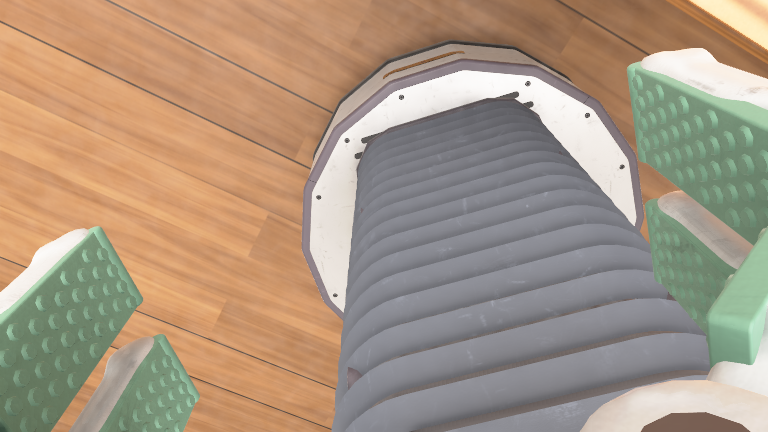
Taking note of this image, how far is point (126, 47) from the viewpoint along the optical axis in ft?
3.665

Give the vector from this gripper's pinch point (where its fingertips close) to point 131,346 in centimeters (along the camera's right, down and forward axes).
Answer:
(-5.8, 2.2, 0.5)

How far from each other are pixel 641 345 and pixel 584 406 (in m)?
0.060

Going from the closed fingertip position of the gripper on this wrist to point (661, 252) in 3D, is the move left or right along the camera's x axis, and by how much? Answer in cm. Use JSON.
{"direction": "right", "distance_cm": 5.8}

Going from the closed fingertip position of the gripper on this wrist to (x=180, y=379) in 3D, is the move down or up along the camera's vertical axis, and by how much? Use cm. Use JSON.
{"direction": "down", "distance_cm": 3.1}

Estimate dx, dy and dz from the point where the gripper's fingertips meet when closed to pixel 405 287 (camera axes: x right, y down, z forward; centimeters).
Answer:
(1.9, 5.5, 38.1)

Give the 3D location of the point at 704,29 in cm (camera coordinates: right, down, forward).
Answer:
(61.2, -35.6, 110.8)

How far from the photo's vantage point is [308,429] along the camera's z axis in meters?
1.547

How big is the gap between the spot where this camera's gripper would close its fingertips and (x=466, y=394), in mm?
268

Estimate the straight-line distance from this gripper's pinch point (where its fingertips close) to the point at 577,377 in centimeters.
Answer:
27.4

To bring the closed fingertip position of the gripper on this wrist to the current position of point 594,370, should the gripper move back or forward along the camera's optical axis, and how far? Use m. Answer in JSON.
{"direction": "forward", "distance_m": 0.229}

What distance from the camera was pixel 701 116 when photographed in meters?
0.088

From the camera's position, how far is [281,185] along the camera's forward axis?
1243 mm

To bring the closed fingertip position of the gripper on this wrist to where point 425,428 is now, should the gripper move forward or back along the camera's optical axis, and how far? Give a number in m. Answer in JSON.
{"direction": "forward", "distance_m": 0.235}

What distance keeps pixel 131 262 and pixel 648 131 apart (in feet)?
4.494

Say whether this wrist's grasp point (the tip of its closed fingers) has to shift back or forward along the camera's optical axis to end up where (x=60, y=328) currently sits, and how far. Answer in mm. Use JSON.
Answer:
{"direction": "back", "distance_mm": 23}

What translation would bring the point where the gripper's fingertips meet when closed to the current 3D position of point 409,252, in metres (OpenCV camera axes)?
(0.024, 0.027, 0.421)

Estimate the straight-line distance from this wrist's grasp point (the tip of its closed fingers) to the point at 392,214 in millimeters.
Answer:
523

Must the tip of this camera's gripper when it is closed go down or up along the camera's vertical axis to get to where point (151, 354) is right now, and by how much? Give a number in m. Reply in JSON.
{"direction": "down", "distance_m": 0.023}
